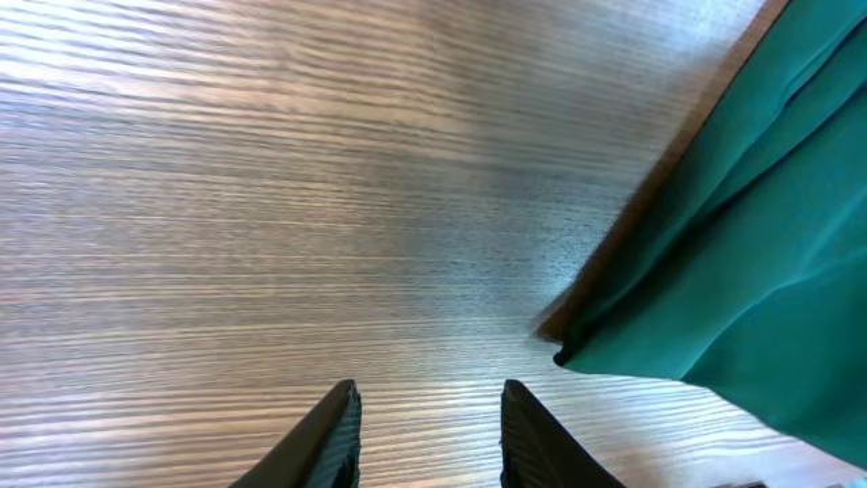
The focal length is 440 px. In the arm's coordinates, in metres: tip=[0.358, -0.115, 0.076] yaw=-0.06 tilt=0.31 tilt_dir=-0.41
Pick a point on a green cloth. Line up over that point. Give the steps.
Green cloth: pixel (724, 311)
Where the gripper would land: (366, 214)
Gap right in the picture ~ 0.177 m
Gap up in the picture ~ -0.067 m
Picture right, in the arm's axes = (cos(yaw), sin(yaw)) = (cos(-0.06), sin(-0.06)) = (0.998, -0.060)
Picture up, in the arm's axes = (-sin(yaw), cos(yaw)) = (0.060, 0.998)
Move = gap right * picture right + gap up * picture up = 0.177 * (0.998, -0.060) + (-0.067) * (0.060, 0.998) = (0.173, -0.077) m
Target = tip + move = (0.358, -0.115) + (0.173, -0.077) = (0.531, -0.192) m
Distance to move = sqrt(0.173**2 + (-0.077)**2) = 0.189 m
Lined up already (within 0.02 m)? 0.189 >= 0.02, so no
